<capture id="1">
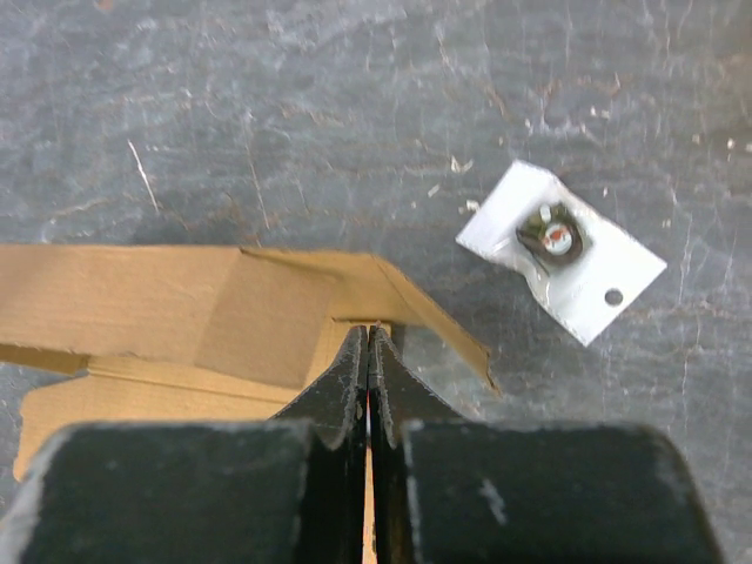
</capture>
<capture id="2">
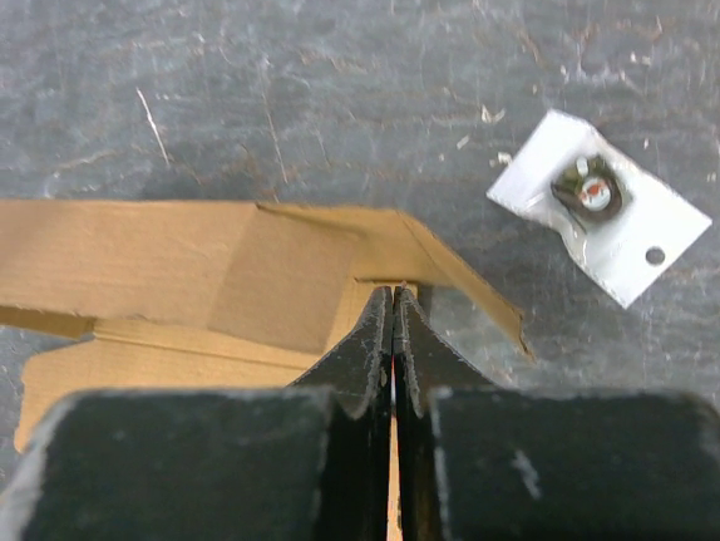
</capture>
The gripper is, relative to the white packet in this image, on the left.
